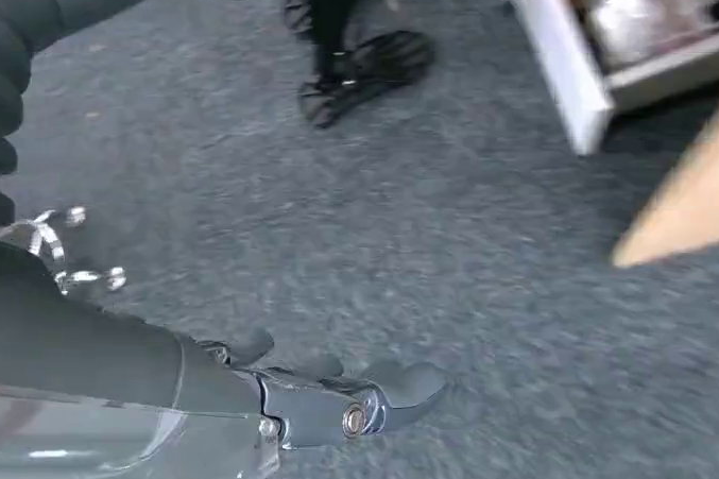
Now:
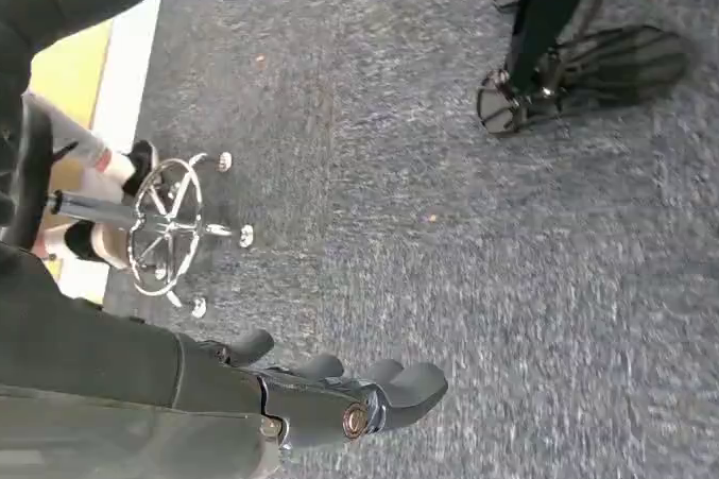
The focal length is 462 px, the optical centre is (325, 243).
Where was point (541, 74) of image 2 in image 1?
[341, 74]
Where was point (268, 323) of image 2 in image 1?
hidden
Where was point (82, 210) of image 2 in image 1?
out of view
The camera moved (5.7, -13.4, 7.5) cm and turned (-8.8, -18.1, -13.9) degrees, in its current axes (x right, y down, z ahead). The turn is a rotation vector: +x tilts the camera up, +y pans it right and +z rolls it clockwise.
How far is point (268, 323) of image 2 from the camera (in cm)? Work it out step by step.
In image 1: hidden, so can't triangulate
Depth ≈ 88.2 cm
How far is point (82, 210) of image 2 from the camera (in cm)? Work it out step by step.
In image 1: out of view, so can't triangulate
Depth ≈ 89.4 cm
